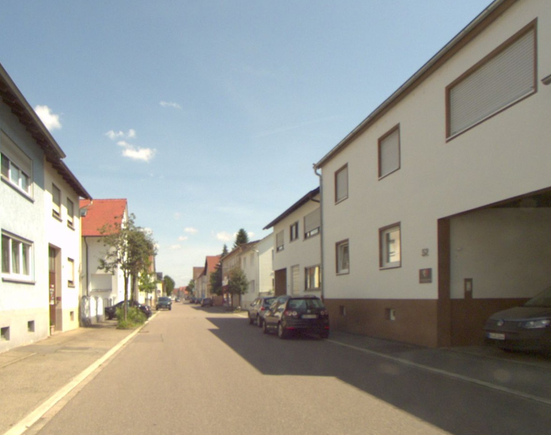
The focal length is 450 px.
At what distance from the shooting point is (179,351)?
12.5 meters

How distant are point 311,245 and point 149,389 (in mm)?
17494

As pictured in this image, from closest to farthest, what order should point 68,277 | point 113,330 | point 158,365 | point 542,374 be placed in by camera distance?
point 542,374, point 158,365, point 68,277, point 113,330

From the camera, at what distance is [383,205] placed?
628 inches

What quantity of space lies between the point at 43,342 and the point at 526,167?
14071 millimetres

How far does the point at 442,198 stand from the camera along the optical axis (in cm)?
1277

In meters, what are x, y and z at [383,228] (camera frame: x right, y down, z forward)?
(3.30, 0.48, 15.77)

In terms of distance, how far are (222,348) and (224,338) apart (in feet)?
12.5

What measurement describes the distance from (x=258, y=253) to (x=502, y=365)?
114 ft

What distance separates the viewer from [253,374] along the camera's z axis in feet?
29.4

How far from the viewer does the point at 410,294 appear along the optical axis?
13876 millimetres

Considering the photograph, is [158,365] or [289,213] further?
[289,213]

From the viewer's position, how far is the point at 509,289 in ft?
42.9

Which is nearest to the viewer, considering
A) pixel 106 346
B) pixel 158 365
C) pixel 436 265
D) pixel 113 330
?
pixel 158 365

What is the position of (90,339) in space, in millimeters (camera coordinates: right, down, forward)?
(-7082, 4554, 15483)

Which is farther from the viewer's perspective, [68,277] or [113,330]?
[113,330]

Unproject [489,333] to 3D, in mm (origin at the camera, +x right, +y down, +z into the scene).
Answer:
(4502, 2615, 10605)

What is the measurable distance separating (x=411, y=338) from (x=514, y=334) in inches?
150

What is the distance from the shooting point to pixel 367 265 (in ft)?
55.1

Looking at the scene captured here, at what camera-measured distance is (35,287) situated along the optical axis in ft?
43.6

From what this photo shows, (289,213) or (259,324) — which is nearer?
(259,324)

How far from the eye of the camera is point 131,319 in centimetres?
2271

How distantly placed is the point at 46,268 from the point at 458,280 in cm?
1306
